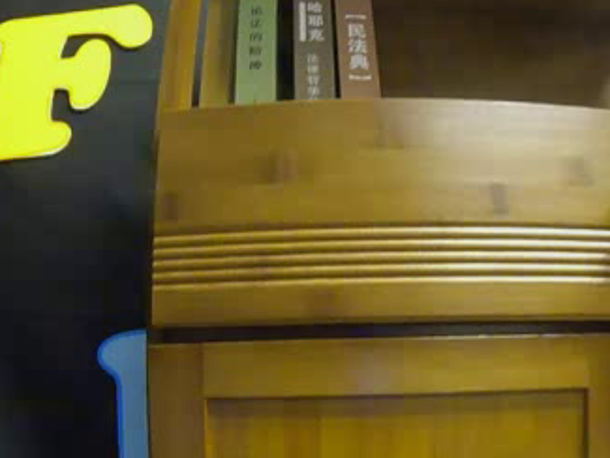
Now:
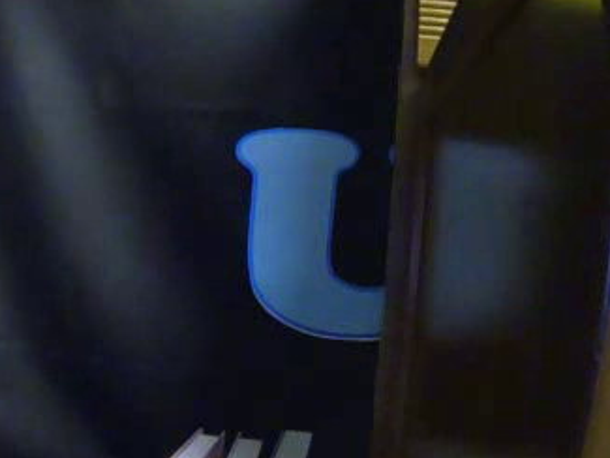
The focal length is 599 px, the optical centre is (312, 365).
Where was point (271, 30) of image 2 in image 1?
[123, 216]
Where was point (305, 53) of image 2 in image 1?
hidden
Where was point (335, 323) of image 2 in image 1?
out of view
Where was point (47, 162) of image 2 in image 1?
out of view
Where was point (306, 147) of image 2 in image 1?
hidden
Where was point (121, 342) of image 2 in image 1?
out of view
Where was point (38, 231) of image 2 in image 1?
out of view
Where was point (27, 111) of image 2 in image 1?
out of view
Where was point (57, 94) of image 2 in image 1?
out of view
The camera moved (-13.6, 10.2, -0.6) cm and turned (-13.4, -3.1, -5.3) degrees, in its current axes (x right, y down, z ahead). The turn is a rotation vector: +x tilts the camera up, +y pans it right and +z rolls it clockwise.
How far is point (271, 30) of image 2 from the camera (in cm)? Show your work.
In image 1: (123, 216)
Lens distortion: too large to triangulate
Depth by eye: about 73.8 cm
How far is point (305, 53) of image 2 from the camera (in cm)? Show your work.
In image 1: hidden, so can't triangulate
Depth by eye: about 74.6 cm
